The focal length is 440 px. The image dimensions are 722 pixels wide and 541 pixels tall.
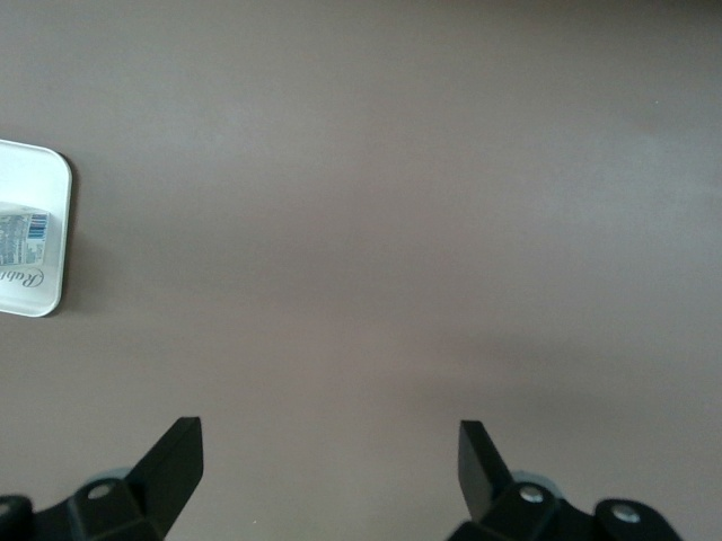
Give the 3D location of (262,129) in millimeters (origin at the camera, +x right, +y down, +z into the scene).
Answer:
(-128, -181, 549)

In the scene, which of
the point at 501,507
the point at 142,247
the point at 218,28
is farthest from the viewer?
the point at 142,247

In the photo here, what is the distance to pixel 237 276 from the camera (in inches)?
22.63

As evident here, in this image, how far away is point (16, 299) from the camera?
0.57 metres

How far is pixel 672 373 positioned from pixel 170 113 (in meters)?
0.75

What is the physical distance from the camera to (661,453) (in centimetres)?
60.6

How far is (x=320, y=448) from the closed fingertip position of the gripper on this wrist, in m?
0.48

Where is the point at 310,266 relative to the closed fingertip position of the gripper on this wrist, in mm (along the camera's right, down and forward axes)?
(-59, -67, 409)

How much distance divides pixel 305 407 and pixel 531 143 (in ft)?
1.51

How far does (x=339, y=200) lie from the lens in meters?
0.56

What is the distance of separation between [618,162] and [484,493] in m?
0.56

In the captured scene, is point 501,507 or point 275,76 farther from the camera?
point 275,76

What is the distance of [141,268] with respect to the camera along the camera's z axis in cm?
57.3

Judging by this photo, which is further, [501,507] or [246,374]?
[246,374]

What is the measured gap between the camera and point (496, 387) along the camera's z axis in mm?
594

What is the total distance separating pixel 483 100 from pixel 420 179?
4.92 inches

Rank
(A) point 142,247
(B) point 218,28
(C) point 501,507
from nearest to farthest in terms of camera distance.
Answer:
1. (C) point 501,507
2. (B) point 218,28
3. (A) point 142,247

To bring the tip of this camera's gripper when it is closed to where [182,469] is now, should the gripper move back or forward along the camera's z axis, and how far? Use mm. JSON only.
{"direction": "back", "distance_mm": 30}

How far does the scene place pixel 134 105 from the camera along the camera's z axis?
0.55 metres

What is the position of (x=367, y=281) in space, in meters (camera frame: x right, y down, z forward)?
(0.004, 0.012, 0.575)

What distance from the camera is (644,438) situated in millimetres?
603

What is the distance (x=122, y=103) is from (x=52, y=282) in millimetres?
251

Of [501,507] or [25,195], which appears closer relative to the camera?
[501,507]

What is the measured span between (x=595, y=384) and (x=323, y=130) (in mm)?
499

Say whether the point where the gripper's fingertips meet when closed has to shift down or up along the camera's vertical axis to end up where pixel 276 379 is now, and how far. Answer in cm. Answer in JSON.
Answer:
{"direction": "down", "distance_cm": 8.6}

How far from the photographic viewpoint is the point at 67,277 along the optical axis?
1.885ft

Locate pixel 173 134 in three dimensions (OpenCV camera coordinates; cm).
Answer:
(-24.2, -17.5, 55.0)
